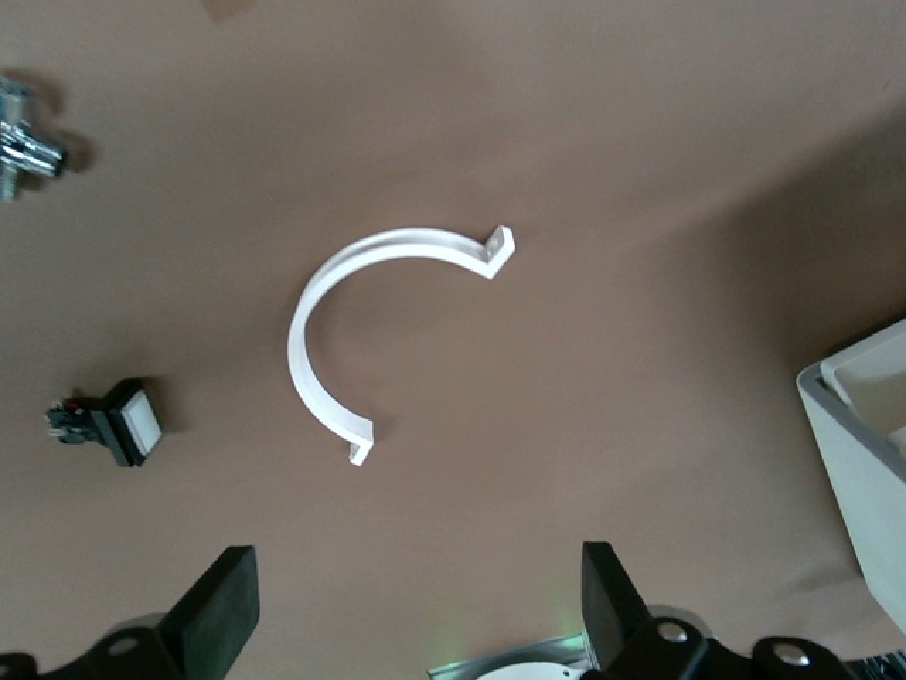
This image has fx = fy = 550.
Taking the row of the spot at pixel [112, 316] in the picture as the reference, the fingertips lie below it.
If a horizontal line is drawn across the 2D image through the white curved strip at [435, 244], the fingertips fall below it.
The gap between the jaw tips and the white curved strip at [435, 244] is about 20 cm.
